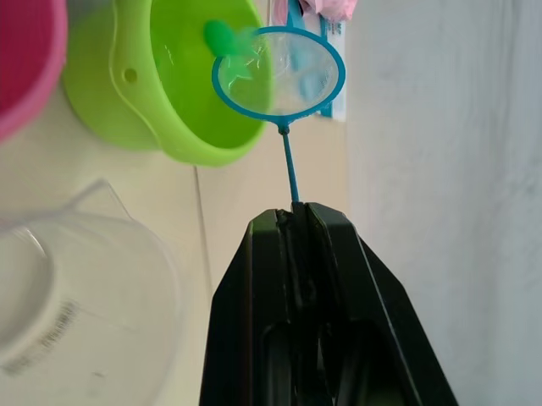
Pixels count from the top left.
Is the green toy fish at (x=222, y=35) more than 40 centimeters from where the picture was taken? Write 1 for yes and 0 for no.
Answer:
0
Which would the camera see as farther away: the spot at pixel (x=284, y=243) or the spot at pixel (x=500, y=381)? Answer in a sentence.
Answer:
Of the spot at pixel (x=284, y=243) and the spot at pixel (x=500, y=381), the camera is farther from the spot at pixel (x=500, y=381).
Along the optical axis, what's the offset from the spot at pixel (x=503, y=47) to the spot at pixel (x=467, y=311)? Answer in a sentence.
Answer:
Subtracting the depth of the spot at pixel (x=503, y=47) from that of the spot at pixel (x=467, y=311) gives 9.7 centimeters.
Report the point-to-point distance between the green toy fish at (x=222, y=35) and the spot at pixel (x=378, y=136). Answer in a sentence.
Answer:
Going straight from the green toy fish at (x=222, y=35) to the spot at pixel (x=378, y=136) covers 52.5 centimeters.
What's the z-distance of the spot at pixel (x=70, y=203) from the camera? Answer in a sentence.
Answer:
From the look of it, the spot at pixel (x=70, y=203) is 21.2 centimeters from the camera.
Between the spot at pixel (x=467, y=311) and the spot at pixel (x=500, y=381), how far is it? Answer in a sentence.
Answer:
Taking depth into account, the spot at pixel (x=500, y=381) and the spot at pixel (x=467, y=311) are 14.2 centimeters apart.
what's the real distance the spot at pixel (x=503, y=47) to the spot at pixel (x=284, y=243)
Answer in a sentence.
Answer:
Between the spot at pixel (x=503, y=47) and the spot at pixel (x=284, y=243), the distance is 64.4 centimeters.
The spot at pixel (x=378, y=136) is how far from the camera? Answer in a sentence.
Answer:
From the lens, the spot at pixel (x=378, y=136) is about 65.1 centimeters away.
